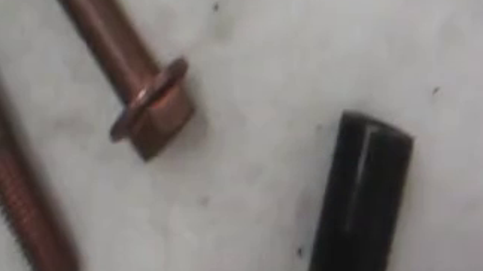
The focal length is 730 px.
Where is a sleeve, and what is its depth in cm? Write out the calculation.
Pixel: (358, 216)
Edges: (320, 210), (394, 226)
Apparent size = √((394 - 320)² + (226 - 210)²) = 76 px
Physical size ≈ 1.6 cm
Depth = focal length × physical size / apparent size = 730 × 1.6 / 76 = 15.4 cm
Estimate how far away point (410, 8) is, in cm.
16.5
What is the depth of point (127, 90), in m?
0.148
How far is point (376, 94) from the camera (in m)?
0.166
